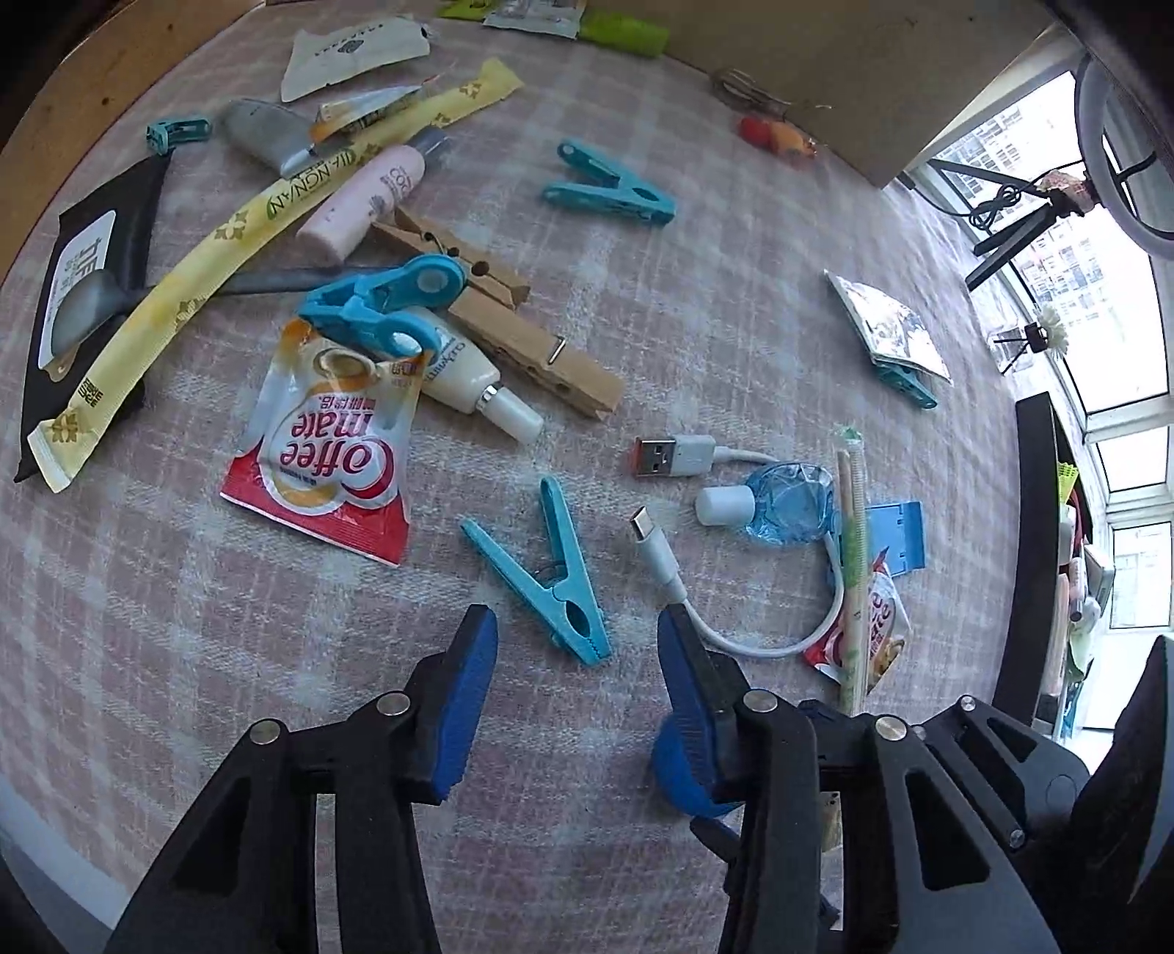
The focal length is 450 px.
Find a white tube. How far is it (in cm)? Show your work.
Position in the image: (470, 379)
Endpoints: (449, 407), (486, 356)
Span in pixels = √((486 − 449)² + (407 − 356)²) = 63 px
True span ≈ 1.8 cm
Distance = focal length × true span / span in pixels = 450 × 1.8 / 63 = 12.9 cm
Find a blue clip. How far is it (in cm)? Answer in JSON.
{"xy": [389, 294], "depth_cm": 11.7}
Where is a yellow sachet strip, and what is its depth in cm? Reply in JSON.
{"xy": [243, 235], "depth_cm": 9.6}
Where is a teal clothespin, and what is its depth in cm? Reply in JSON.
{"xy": [572, 592], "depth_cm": 12.3}
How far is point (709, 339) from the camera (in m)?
0.162
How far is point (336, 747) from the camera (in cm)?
6.3
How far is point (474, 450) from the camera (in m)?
0.130
